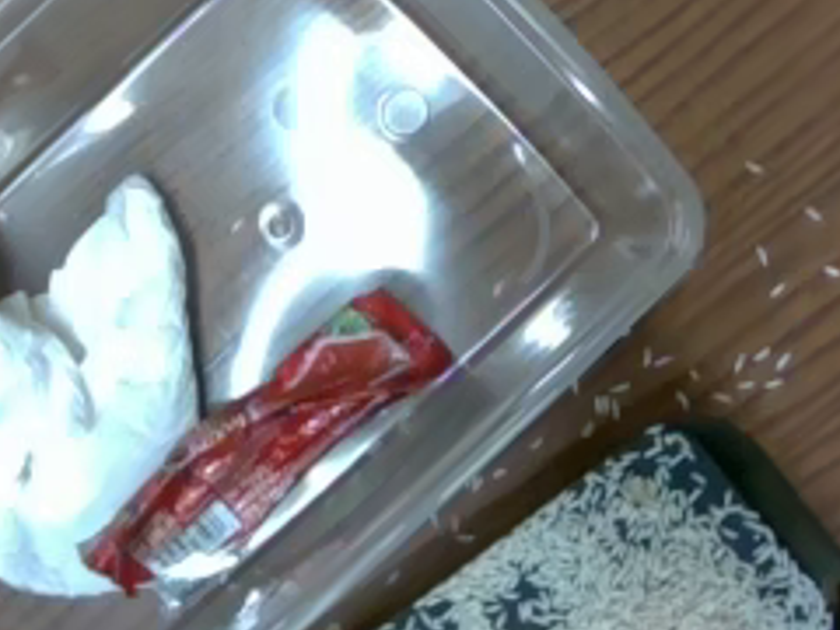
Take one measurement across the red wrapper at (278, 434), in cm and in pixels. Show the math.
Actual size ≈ 13.1 cm
Opposite edges: (107, 576), (417, 320)
Apparent size = √((417 − 107)² + (576 − 320)²) = 402 px
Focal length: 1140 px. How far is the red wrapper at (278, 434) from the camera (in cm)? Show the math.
Depth = focal length × actual size ÷ apparent size = 1140 × 13.1 ÷ 402 = 37.1 cm
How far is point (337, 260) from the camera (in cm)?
40.7
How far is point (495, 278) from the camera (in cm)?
40.0
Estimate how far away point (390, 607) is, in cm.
39.4
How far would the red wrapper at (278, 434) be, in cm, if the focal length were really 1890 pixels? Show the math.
Depth = focal length × actual size ÷ apparent size = 1890 × 13.1 ÷ 402 = 61.6 cm
